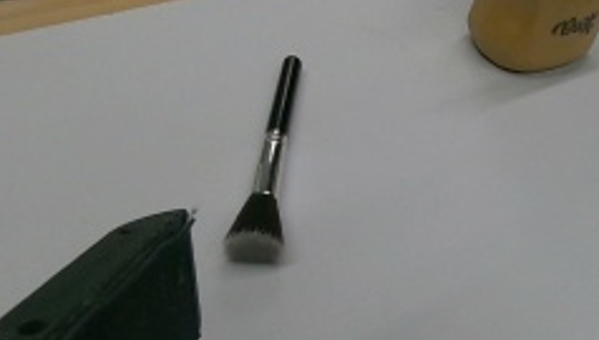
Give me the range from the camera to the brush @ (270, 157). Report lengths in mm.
275 mm
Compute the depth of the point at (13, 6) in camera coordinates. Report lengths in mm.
457 mm
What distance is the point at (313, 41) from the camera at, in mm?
371 mm
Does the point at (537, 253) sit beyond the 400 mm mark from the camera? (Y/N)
N
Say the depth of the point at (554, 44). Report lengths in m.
0.32 m
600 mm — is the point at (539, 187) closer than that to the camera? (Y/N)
Y
